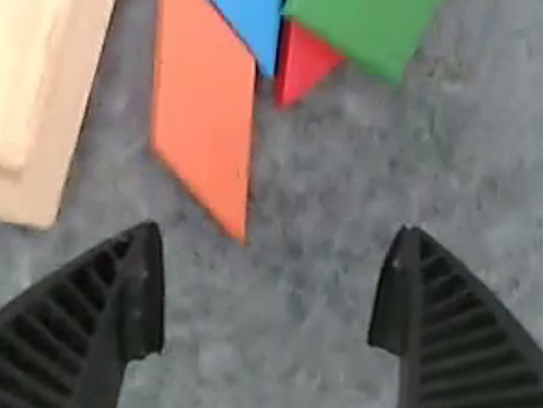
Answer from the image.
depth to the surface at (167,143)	209mm
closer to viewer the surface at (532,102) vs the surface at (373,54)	the surface at (373,54)
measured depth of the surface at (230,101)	213mm
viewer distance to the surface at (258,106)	225mm
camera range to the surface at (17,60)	201mm
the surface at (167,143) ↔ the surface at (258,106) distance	30mm
